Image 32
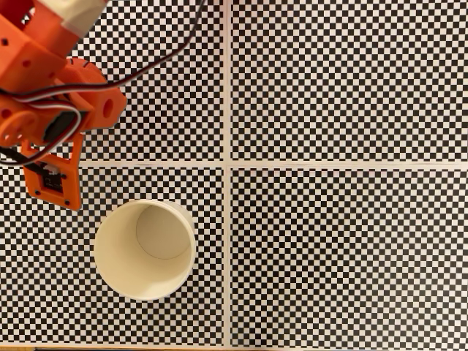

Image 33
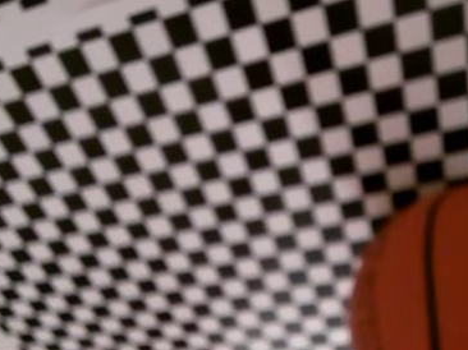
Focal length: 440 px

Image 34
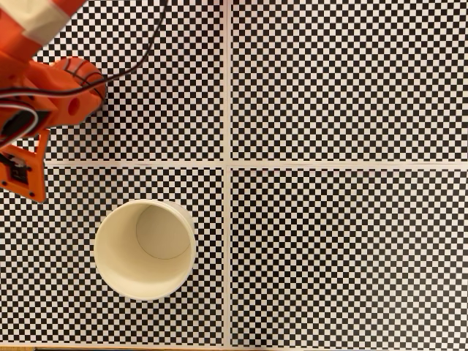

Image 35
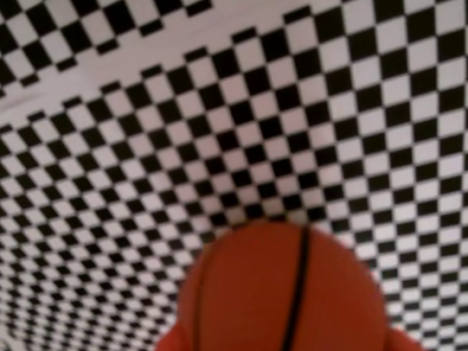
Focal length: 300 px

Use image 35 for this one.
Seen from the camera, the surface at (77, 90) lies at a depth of 8.2 cm.
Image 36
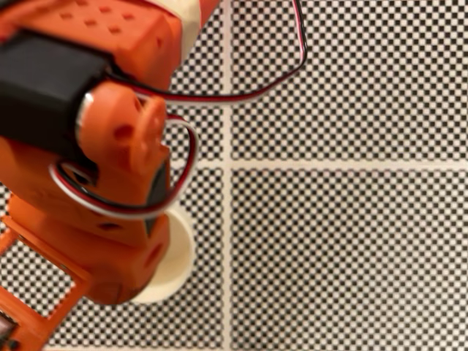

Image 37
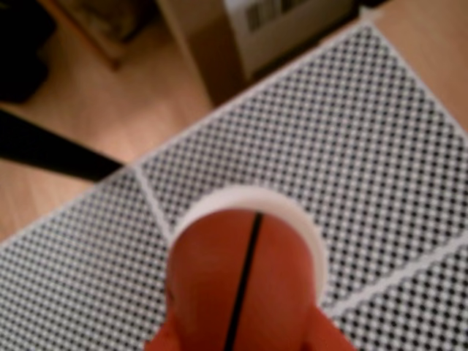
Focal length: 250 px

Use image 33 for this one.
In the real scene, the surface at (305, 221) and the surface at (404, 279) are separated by 3.6 cm, point to point.
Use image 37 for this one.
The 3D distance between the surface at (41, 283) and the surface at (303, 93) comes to 34.2 cm.
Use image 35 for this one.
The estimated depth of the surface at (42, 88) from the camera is 8.2 cm.
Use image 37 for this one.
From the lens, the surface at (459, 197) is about 21.8 cm away.
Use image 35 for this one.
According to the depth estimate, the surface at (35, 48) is 7.7 cm from the camera.
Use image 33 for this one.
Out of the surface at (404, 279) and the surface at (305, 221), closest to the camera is the surface at (404, 279).
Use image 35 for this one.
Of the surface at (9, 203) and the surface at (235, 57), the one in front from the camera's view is the surface at (235, 57).
